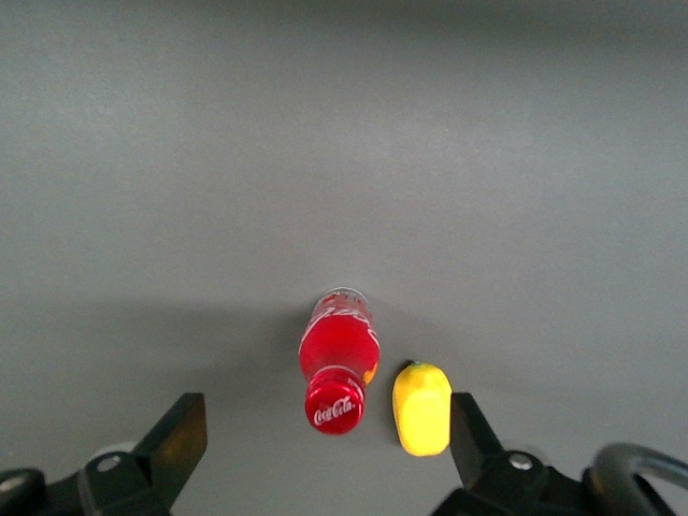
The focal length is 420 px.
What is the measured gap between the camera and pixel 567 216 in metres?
0.363

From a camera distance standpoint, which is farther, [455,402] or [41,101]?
[41,101]

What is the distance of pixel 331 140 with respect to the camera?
0.355 meters

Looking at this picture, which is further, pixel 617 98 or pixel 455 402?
pixel 617 98

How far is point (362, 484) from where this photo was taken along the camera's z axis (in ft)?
1.263

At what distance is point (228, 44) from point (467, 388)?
36.6 centimetres

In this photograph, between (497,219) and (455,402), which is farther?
(497,219)

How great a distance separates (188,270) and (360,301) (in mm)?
155

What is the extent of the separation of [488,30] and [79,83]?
0.350 meters

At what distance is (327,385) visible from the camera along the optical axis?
188 mm

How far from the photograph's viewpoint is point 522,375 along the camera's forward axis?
1.234 feet

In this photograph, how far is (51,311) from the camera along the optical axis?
0.366 meters

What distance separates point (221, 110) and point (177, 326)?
19.3cm

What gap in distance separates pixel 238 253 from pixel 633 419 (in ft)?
1.293

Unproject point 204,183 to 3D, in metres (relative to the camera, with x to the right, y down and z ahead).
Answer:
(-0.125, -0.065, 0.357)

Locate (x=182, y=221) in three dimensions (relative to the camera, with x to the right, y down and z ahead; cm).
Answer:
(-14.6, -3.2, 36.0)

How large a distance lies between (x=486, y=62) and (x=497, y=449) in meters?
0.336

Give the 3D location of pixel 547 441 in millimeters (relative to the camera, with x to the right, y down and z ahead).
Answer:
(185, 171, 383)

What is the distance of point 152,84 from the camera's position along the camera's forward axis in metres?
0.349

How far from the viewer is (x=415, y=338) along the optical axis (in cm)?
37.2

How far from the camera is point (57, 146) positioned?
353 millimetres
